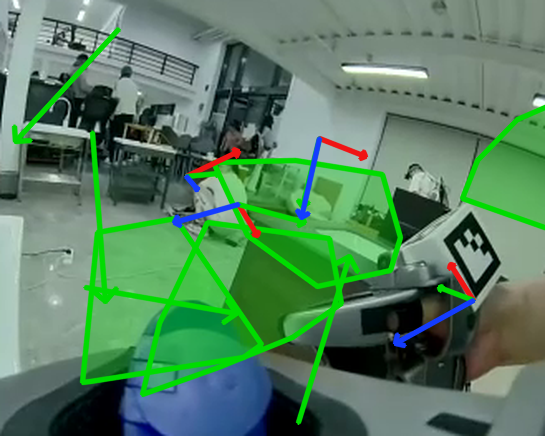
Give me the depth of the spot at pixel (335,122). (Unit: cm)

520

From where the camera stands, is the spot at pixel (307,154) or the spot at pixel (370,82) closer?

spot at pixel (370,82)

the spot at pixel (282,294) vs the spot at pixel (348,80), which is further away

spot at pixel (348,80)

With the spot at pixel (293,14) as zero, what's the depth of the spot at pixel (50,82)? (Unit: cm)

-97

